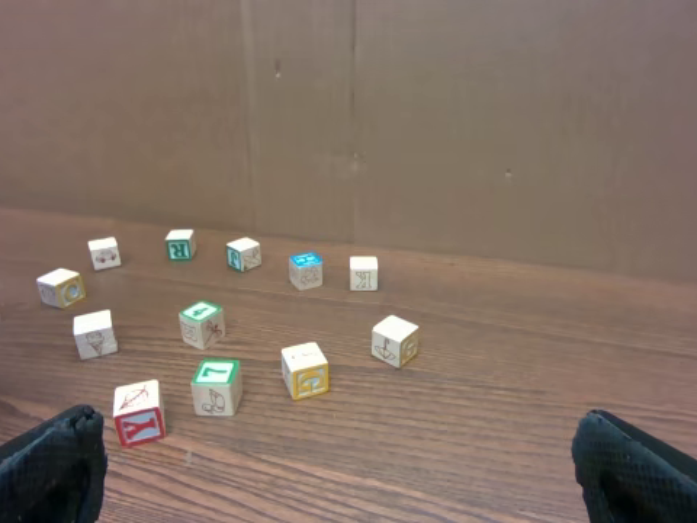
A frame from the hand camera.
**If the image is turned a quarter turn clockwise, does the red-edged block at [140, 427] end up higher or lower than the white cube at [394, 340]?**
higher

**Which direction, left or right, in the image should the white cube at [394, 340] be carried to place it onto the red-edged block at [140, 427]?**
left

